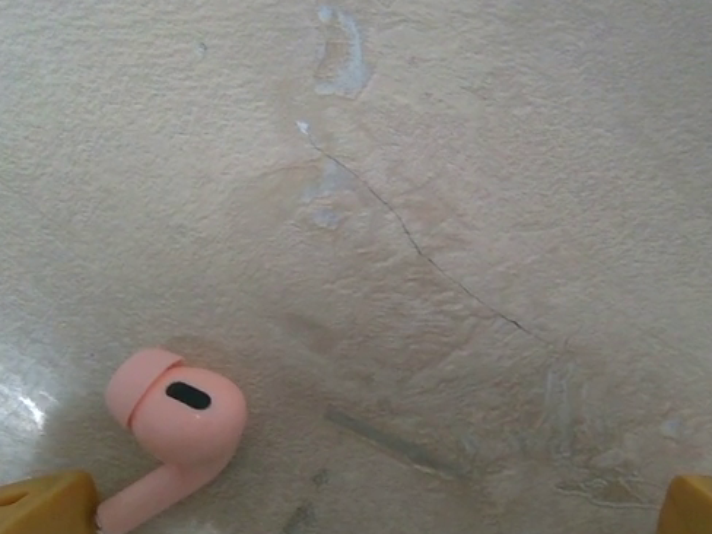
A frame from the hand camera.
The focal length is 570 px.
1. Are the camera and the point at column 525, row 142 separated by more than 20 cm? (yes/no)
No
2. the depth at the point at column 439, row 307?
Around 9.5 cm
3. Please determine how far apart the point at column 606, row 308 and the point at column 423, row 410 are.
Around 3.5 cm
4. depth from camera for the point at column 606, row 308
Around 9.5 cm
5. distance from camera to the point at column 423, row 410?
Around 9.5 cm
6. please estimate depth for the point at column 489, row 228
Around 9.5 cm
